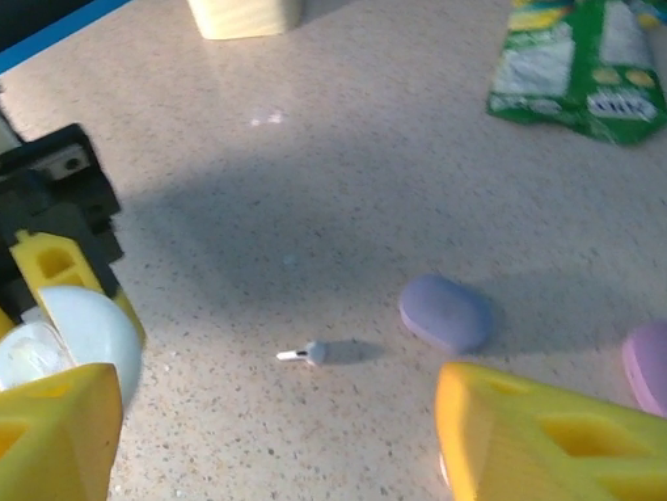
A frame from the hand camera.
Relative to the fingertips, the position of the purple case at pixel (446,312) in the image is higher.
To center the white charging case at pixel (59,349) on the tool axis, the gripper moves 0.06m left and 0.03m down.
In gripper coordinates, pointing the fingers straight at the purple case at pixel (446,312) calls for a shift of 0.11m right and 0.14m down.
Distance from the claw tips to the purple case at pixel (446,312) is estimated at 0.26m.
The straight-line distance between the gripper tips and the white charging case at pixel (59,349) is 0.08m.
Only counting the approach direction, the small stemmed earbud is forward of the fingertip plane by 0.19m.
